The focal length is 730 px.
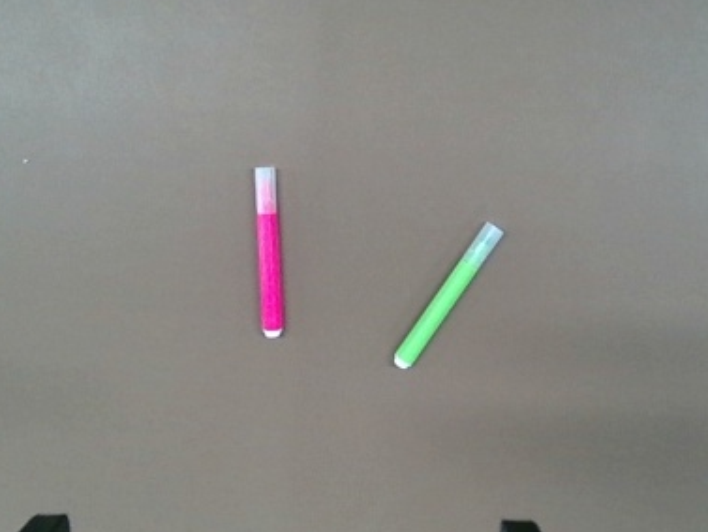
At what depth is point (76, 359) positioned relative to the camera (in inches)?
23.14

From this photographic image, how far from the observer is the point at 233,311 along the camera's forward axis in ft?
1.900

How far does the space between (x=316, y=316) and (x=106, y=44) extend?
0.264 metres

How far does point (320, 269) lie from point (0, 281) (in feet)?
0.847

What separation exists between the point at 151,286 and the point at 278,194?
0.127 metres

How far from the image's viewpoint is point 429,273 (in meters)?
0.572

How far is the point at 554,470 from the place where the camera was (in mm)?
596

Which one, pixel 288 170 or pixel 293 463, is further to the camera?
pixel 293 463

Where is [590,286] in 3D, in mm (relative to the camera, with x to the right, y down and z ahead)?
(185, 16, 571)

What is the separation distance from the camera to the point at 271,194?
0.559m

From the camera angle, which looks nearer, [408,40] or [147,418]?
[408,40]

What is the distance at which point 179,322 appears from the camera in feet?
1.907

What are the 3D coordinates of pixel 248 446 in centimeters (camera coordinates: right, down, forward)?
(-8.7, 14.9, 59.7)

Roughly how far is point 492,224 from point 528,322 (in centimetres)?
8.3

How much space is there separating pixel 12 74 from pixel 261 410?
0.328 meters

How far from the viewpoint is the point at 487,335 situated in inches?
22.79

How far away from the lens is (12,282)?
0.579 m

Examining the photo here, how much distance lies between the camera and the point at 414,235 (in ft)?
1.862

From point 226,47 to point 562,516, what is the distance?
0.462m

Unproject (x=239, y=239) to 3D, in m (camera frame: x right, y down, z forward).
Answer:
(-0.090, -0.021, 0.570)
